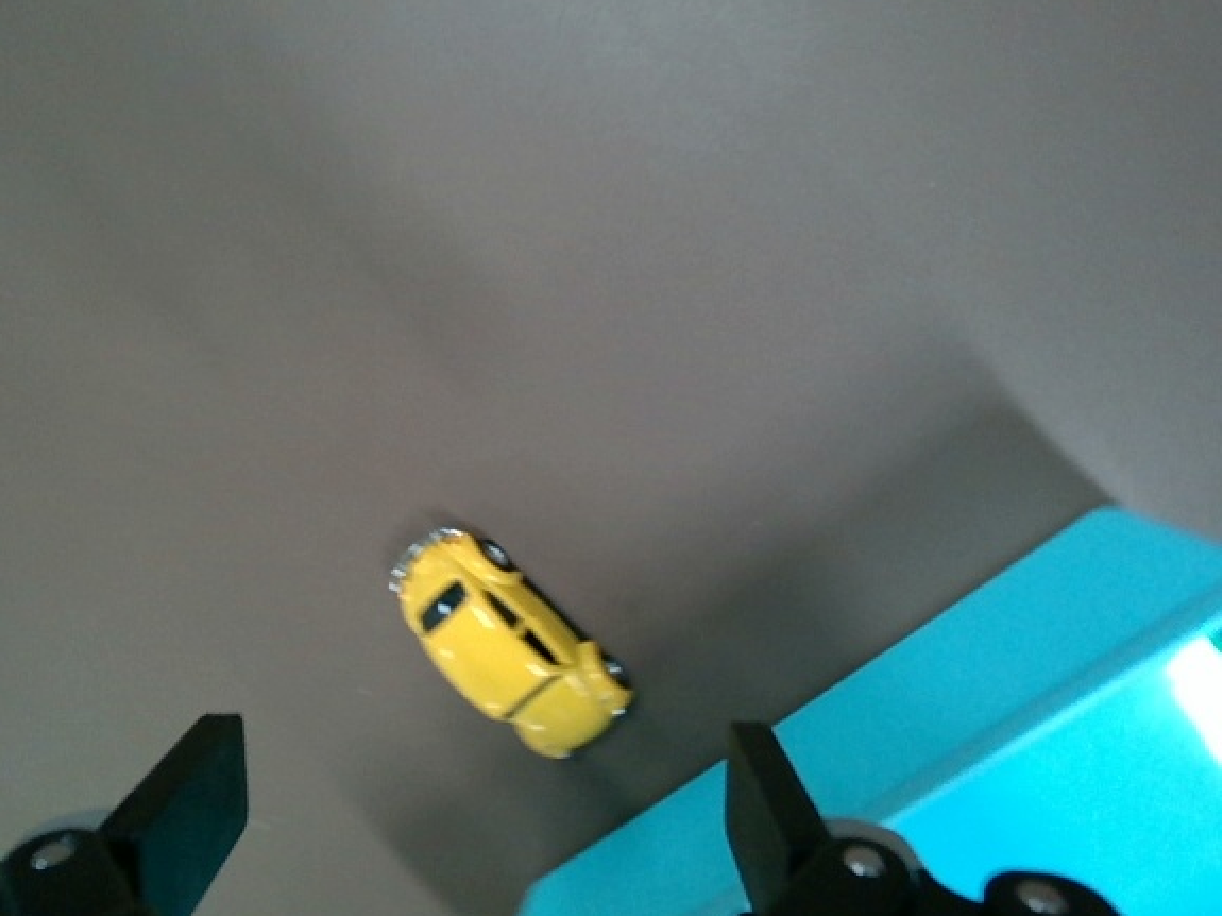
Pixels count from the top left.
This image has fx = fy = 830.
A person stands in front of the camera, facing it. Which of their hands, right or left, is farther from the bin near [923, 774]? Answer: Right.
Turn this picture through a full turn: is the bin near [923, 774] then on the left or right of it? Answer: Right.
